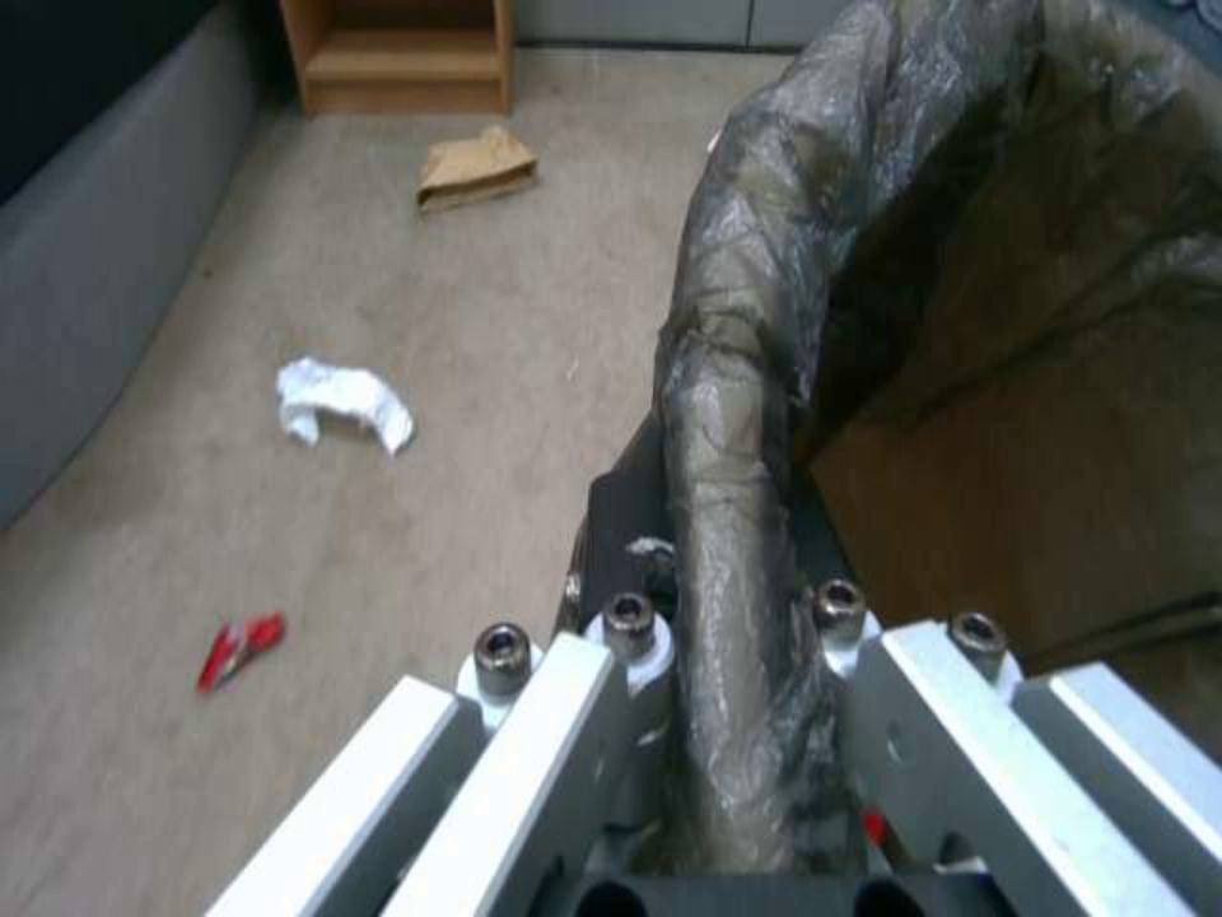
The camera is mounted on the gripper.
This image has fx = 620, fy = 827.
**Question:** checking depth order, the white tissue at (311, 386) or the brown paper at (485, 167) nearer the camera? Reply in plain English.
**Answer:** The white tissue, I think.

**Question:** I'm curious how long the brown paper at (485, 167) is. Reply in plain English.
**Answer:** It's 0.183m long.

